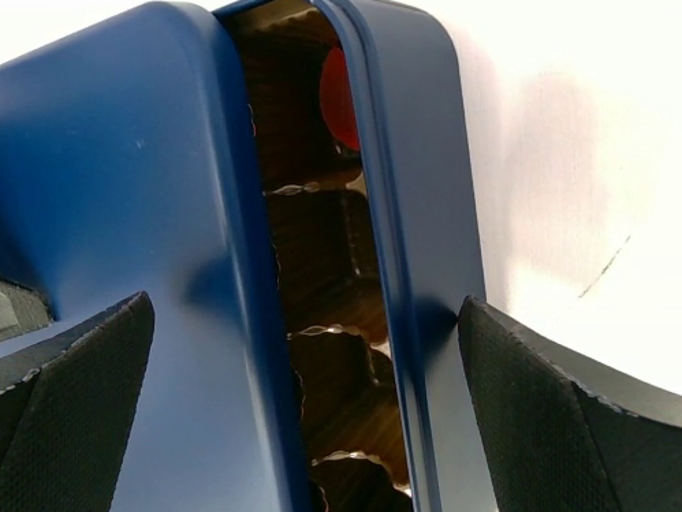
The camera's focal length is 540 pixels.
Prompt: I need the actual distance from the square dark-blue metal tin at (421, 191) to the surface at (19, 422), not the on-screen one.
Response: 3.9in.

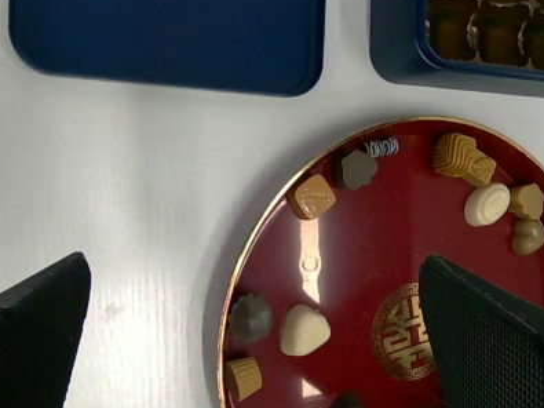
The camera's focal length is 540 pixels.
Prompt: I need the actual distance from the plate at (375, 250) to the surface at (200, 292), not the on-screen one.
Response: 4.9in.

